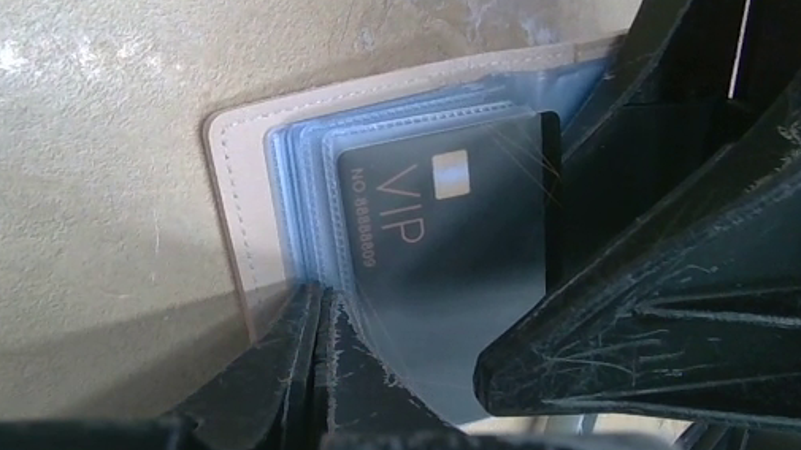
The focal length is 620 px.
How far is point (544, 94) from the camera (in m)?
0.16
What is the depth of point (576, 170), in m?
0.15
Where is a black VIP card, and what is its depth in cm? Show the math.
Location: (451, 209)
Endpoints: (351, 248), (557, 213)
Size in pixels = √((557 - 351)² + (248 - 213)²) = 209 px
Physical size ≈ 5.2 cm
Distance from the camera = focal length × physical size / size in pixels = 620 × 5.2 / 209 = 15.4 cm
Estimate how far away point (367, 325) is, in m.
0.15
